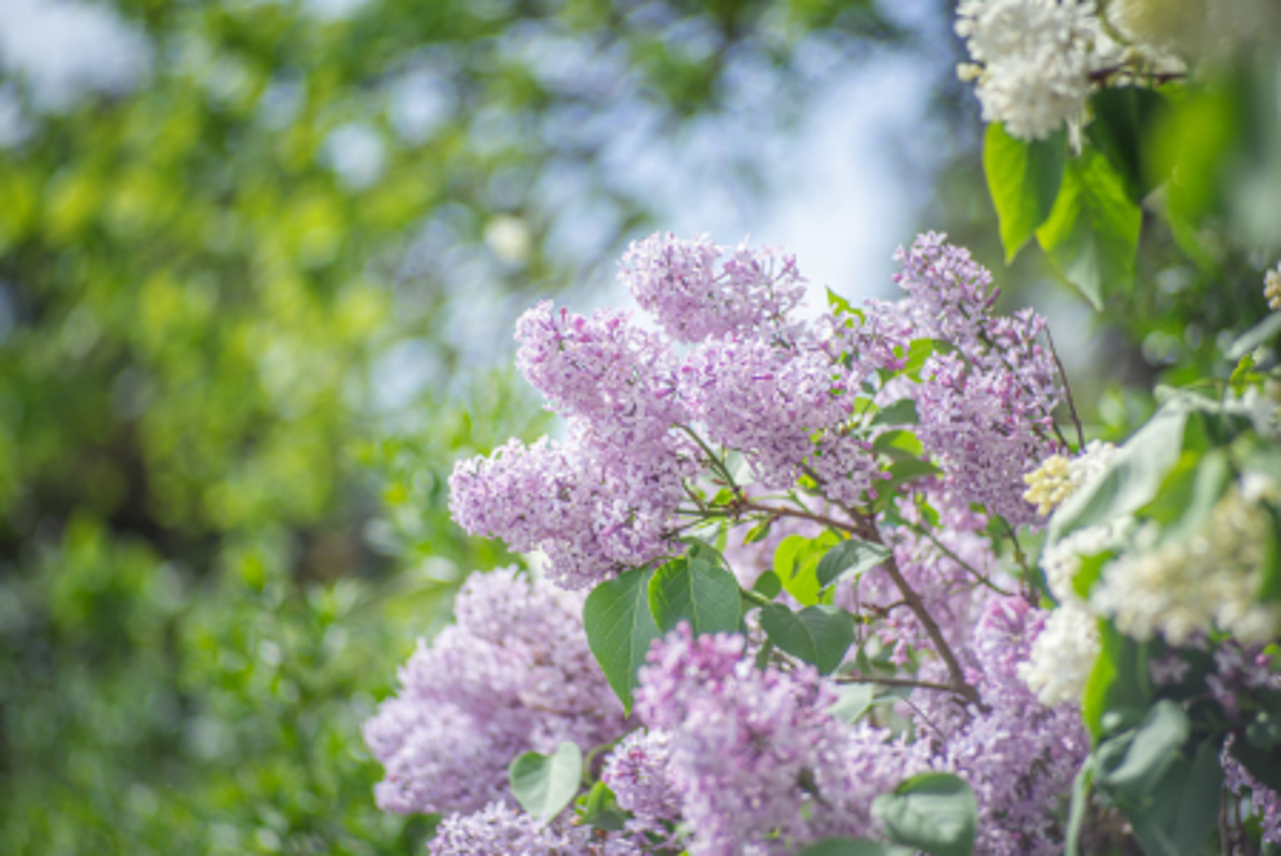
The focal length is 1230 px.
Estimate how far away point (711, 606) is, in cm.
53.2
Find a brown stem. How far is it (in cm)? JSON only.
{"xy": [902, 589], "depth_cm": 61.4}
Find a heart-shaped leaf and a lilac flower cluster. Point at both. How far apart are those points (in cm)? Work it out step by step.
Heart-shaped leaf: at (811, 634), depth ≈ 54.2 cm
Lilac flower cluster: at (674, 403), depth ≈ 54.8 cm
Gap in the image plane ≈ 11.9 cm
Depth gap = 54.8 − 54.2 = 0.6 cm
Total distance = √(gap in the image plane² + depth gap²) = √(11.9² + 0.6²) = 11.9 cm
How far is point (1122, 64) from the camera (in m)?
0.476
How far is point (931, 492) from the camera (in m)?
0.649
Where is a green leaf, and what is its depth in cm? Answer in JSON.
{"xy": [1094, 229], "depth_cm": 50.6}
